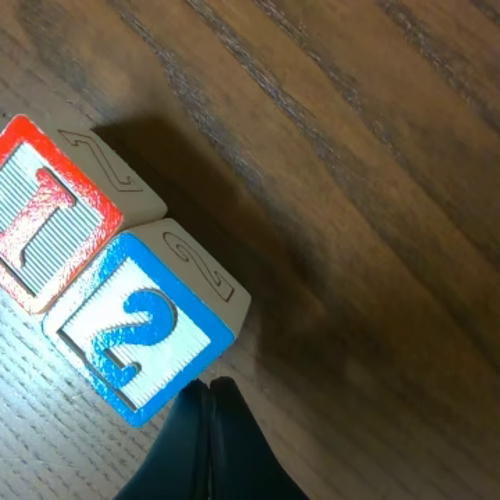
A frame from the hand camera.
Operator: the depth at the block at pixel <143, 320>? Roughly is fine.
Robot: 0.08 m
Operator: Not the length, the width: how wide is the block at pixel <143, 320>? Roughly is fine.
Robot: 0.04 m
